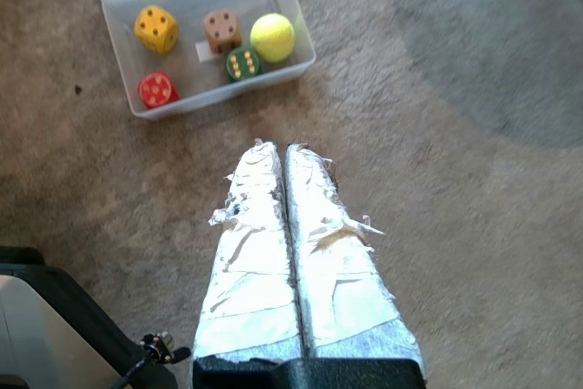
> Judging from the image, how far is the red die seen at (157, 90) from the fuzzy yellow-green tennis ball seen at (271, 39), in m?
0.181 m.
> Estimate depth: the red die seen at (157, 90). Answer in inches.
23.9 in.
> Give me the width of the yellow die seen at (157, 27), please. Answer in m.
0.065 m.
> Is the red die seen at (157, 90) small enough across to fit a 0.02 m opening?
No.
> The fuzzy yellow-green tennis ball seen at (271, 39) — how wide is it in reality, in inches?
2.5 in.
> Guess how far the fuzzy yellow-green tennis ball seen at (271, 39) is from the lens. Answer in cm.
60.9 cm.
